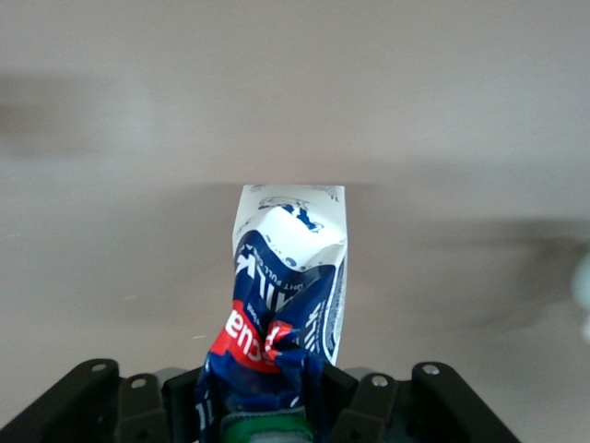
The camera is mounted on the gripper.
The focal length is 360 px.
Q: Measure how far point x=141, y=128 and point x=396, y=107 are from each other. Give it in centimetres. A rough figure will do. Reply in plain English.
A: Approximately 25 centimeters.
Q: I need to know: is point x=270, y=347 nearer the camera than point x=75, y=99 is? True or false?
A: True
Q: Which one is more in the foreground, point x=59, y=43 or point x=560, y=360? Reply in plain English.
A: Point x=59, y=43, by the look of it.
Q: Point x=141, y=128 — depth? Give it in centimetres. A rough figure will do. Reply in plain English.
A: It's 34 centimeters away.
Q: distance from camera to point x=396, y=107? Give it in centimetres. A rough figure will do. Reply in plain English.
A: Estimated at 35 centimeters.
